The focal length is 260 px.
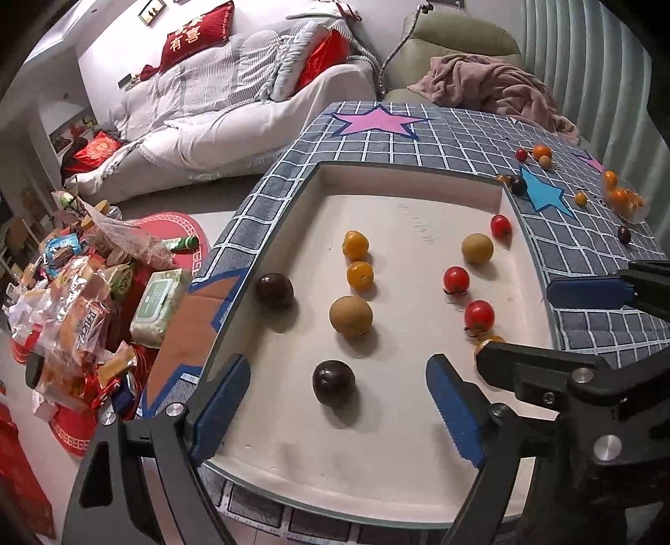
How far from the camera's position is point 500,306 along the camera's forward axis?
173 mm

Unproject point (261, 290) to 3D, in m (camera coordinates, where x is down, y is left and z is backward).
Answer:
(0.002, 0.053, -0.175)

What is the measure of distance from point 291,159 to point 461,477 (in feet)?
1.32

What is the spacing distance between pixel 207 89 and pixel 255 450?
79.11 inches

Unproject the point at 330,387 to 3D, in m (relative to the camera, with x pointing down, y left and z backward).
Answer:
(0.054, 0.004, -0.133)

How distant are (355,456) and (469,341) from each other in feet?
0.35

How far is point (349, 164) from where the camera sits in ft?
0.86

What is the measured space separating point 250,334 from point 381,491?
0.13 meters

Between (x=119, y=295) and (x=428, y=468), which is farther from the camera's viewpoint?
(x=119, y=295)

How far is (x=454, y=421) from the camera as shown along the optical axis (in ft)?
0.26

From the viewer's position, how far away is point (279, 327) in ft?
0.60

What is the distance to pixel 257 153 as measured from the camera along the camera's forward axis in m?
1.02

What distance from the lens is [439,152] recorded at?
33.5 cm

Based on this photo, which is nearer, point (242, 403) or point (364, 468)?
point (364, 468)

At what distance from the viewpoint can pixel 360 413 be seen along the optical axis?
14.1 centimetres

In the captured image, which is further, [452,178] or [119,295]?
[119,295]

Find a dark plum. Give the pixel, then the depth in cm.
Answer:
(333, 382), 13.3 cm

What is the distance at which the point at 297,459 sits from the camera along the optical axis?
0.416ft

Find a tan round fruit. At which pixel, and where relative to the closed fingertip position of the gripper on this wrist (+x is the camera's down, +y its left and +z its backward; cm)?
(351, 317), offset (-1.6, -0.8, -2.6)

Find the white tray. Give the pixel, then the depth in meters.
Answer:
[402,210], 0.248 meters

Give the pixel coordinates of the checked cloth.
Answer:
(377, 143)
